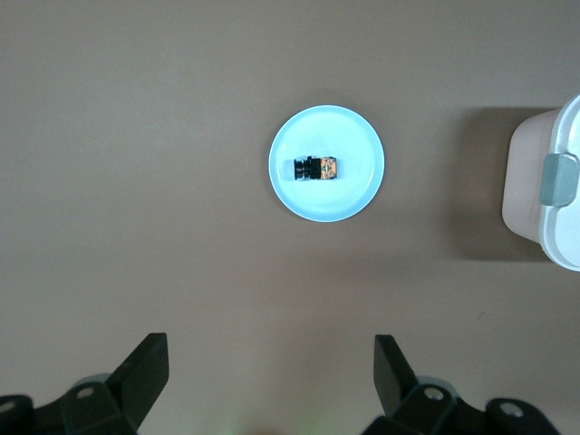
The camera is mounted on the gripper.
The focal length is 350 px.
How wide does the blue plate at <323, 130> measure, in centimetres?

18.6 cm

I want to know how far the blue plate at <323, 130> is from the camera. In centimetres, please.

56.7 cm

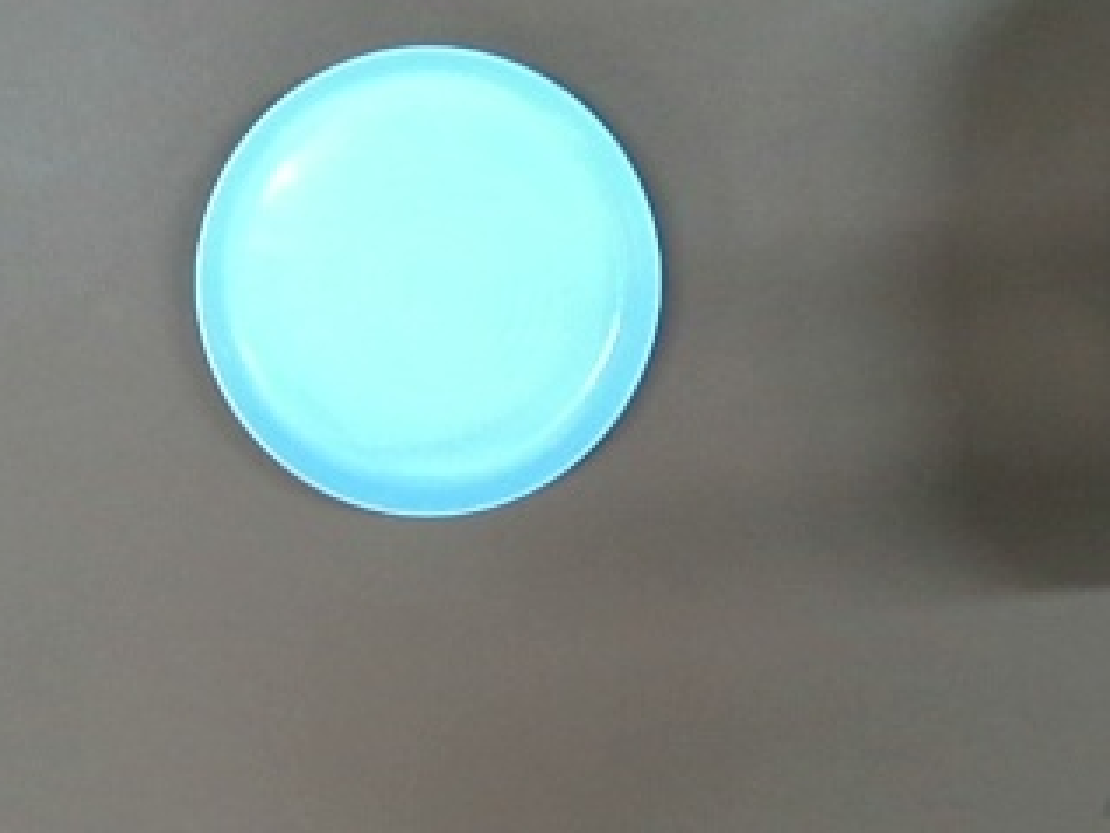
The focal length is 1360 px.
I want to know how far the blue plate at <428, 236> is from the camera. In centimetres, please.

54.9 cm

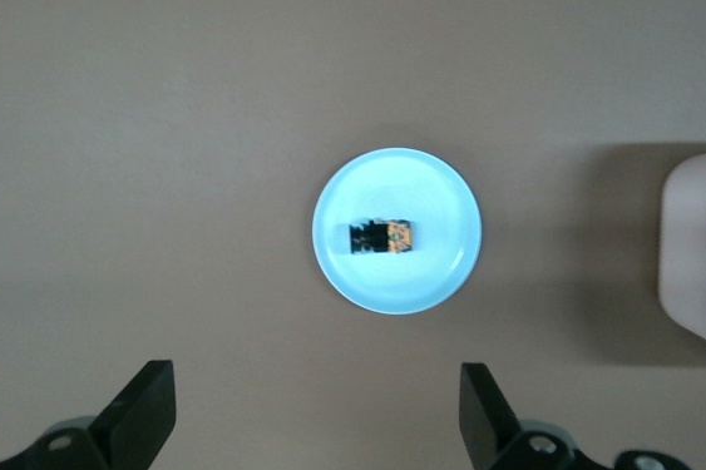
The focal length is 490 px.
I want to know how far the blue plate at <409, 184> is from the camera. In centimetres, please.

55.0 cm

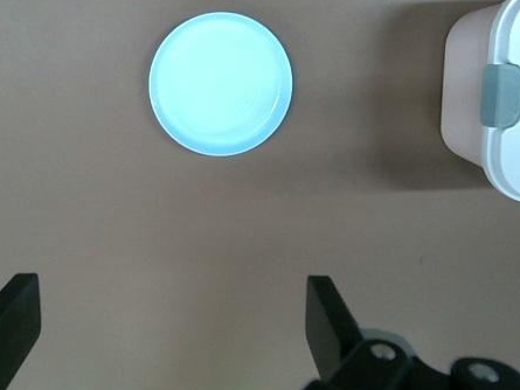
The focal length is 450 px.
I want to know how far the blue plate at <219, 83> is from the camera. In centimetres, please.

59.9 cm

